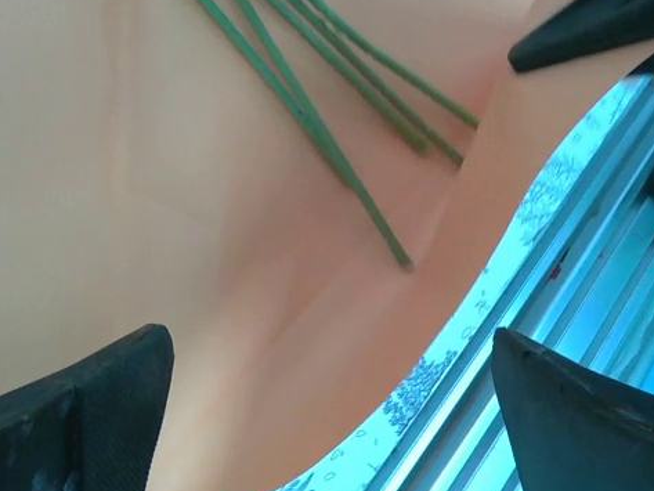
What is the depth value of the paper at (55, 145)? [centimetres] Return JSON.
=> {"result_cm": 21.9}
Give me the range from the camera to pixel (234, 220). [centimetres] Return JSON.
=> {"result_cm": 24.6}
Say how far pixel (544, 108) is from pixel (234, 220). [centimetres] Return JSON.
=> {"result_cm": 13.7}
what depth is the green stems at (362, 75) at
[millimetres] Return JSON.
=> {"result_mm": 281}
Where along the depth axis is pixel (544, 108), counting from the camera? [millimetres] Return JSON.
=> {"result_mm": 169}
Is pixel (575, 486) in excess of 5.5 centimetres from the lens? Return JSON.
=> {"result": true}
